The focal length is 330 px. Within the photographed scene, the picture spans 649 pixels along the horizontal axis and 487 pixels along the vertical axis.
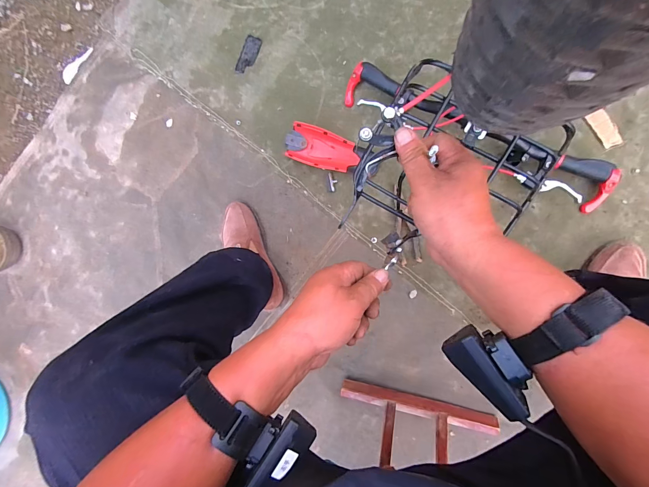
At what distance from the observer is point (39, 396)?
11.81 inches

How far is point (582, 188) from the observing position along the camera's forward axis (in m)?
0.61

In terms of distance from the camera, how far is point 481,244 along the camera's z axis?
250 mm

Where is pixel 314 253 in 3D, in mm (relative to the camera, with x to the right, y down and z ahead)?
(-22, 23, 737)

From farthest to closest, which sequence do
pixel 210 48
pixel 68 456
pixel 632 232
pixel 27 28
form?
pixel 27 28
pixel 210 48
pixel 632 232
pixel 68 456

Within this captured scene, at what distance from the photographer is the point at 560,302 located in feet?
0.73

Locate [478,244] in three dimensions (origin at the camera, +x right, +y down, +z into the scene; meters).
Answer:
(0.118, 0.000, 0.251)

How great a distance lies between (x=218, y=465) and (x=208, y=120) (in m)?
0.72

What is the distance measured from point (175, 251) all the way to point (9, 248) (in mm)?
468

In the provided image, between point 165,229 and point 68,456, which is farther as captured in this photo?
point 165,229

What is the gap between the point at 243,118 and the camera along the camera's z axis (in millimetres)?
759

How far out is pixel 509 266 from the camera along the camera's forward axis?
0.24m

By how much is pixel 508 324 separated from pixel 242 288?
449 millimetres

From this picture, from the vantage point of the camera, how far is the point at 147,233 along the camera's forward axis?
2.689ft

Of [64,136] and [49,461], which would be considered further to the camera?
[64,136]

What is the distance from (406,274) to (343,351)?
0.22 metres

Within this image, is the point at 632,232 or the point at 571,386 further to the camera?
the point at 632,232

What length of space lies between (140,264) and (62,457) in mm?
598

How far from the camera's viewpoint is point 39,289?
0.88 m

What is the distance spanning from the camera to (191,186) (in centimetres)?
79.2

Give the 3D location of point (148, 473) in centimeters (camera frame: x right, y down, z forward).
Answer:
(-12.5, 16.3, 23.4)

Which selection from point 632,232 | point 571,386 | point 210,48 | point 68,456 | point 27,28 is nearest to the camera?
point 571,386

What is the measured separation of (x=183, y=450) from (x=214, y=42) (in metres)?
0.82
